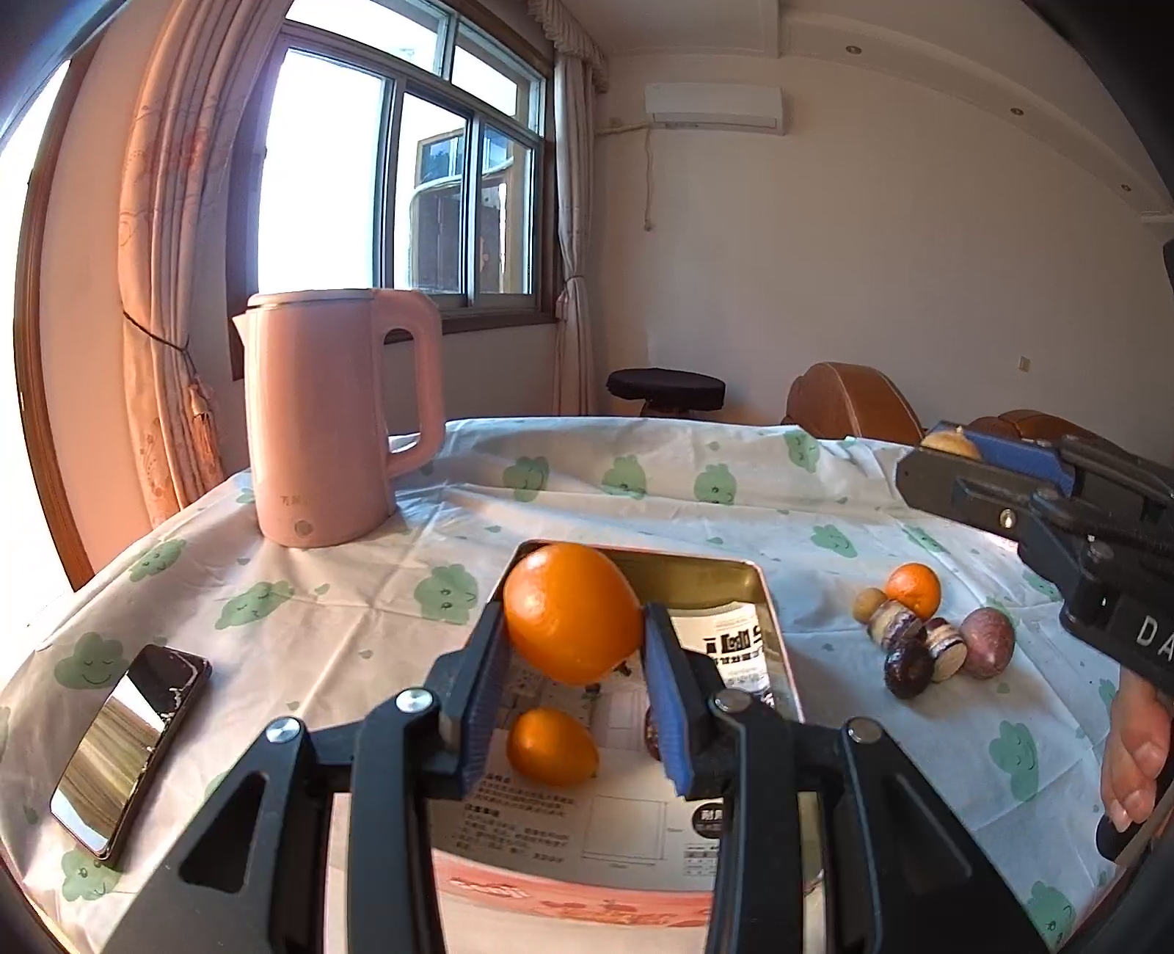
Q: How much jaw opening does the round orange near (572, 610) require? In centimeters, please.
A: approximately 3.3 centimeters
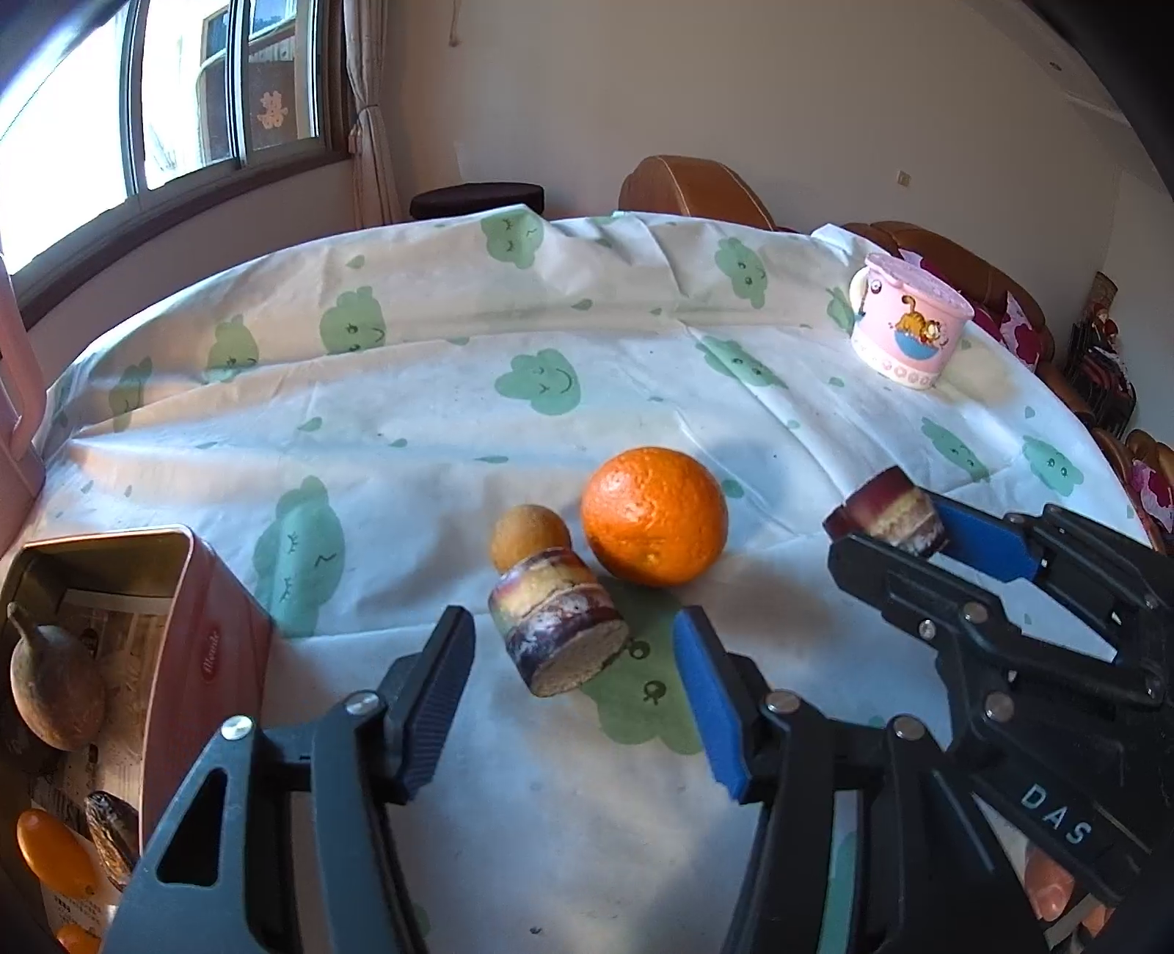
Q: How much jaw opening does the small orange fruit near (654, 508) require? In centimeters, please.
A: approximately 4.4 centimeters
